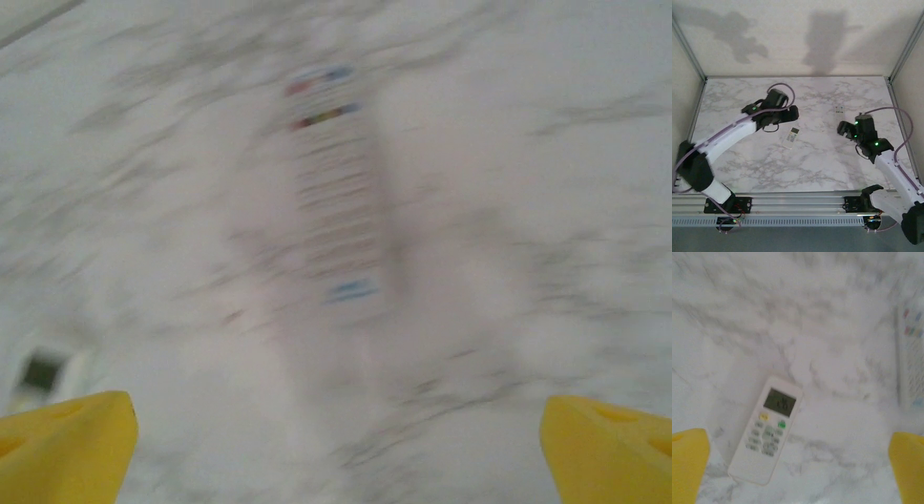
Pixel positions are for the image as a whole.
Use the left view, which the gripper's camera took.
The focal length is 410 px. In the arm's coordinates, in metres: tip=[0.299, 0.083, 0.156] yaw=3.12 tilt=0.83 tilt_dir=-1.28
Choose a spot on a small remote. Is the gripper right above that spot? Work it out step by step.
Small remote: pixel (339, 195)
Spot straight below the gripper: (423, 409)
Error right in the picture ≈ -0.040 m
Error up in the picture ≈ 0.122 m
Picture right, in the arm's axes = (cos(yaw), sin(yaw)) = (cos(3.12), sin(3.12)) = (-1.000, 0.022)
Picture up, in the arm's axes = (-sin(yaw), cos(yaw)) = (-0.022, -1.000)
Move = error right × picture right + error up × picture up = -0.040 × (-1.000, 0.022) + 0.122 × (-0.022, -1.000) = (0.037, -0.123) m
Target = tip + move = (0.299, 0.083) + (0.037, -0.123) = (0.336, -0.040) m
Distance to move = √(0.037² + (-0.123)²) = 0.128 m
Lined up (within 0.02 m)? 0.128 ≥ 0.02, so no
